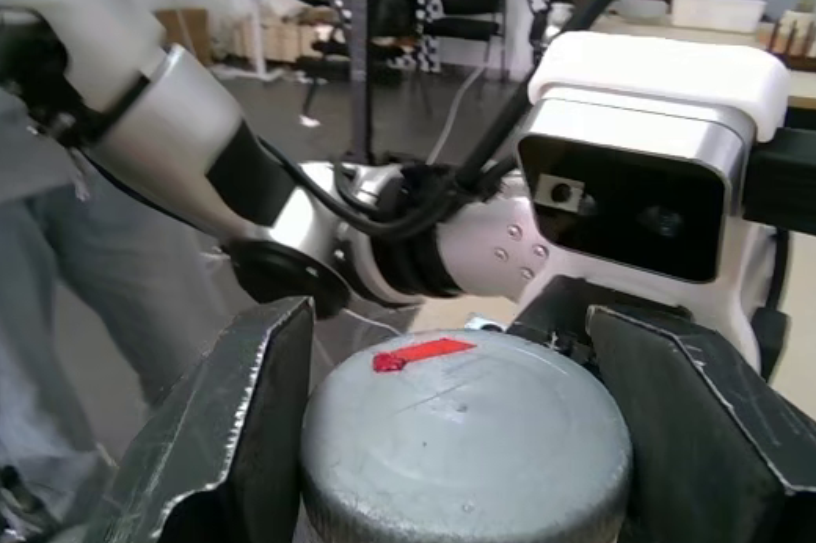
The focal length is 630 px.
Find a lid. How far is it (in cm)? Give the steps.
Pixel: (463, 462)
Opposite edges: (301, 431), (627, 497)
Apparent size = sqrt((627 - 301)**2 + (497 - 431)**2) = 333 px
Physical size ~ 4.2 cm
Distance = focal length * physical size / apparent size = 630 * 4.2 / 333 = 7.9 cm
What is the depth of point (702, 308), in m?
0.144
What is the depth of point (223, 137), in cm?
28.7
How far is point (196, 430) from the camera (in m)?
0.063
